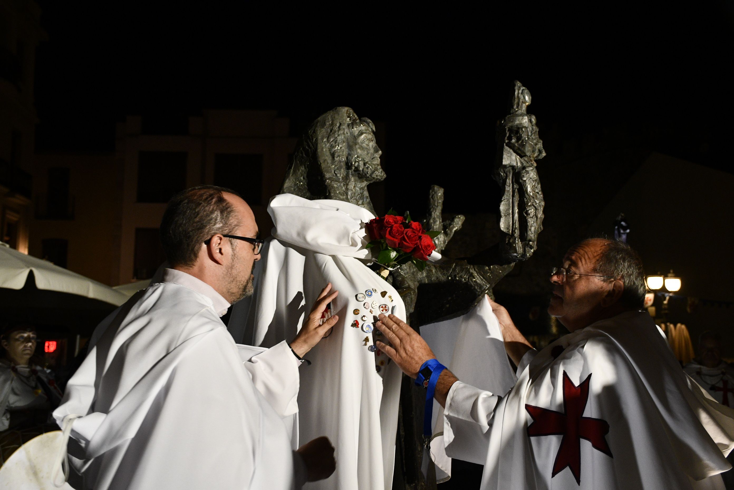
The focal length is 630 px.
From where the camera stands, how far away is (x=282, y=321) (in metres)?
2.90

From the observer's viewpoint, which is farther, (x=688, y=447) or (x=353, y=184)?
(x=353, y=184)

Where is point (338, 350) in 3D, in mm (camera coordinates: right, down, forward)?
(-124, 462, 2734)

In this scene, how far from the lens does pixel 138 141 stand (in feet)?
71.2

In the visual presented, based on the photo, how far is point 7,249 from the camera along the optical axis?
6191 mm

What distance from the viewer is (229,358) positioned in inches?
67.6

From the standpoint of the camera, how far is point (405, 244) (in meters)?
2.79

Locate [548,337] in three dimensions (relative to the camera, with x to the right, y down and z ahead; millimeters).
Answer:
(4134, 2096, 14250)

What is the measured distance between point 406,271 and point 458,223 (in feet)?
1.90

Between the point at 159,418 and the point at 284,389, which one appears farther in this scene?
the point at 284,389

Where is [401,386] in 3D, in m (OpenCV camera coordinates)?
(0.18, 0.73, 3.24)

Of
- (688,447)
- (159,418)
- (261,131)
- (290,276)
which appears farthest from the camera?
(261,131)

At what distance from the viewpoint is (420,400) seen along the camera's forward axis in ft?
10.7

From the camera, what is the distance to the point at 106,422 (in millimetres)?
1567

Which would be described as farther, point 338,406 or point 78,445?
point 338,406

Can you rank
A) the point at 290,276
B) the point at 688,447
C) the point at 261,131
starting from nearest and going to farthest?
the point at 688,447
the point at 290,276
the point at 261,131

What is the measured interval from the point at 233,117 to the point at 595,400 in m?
19.9

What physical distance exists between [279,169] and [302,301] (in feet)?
60.2

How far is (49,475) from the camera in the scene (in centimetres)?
261

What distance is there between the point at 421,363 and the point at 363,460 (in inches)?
19.3

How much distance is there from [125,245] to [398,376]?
1989 centimetres

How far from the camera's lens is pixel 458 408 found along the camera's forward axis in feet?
9.00

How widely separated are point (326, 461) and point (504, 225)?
4.84 feet
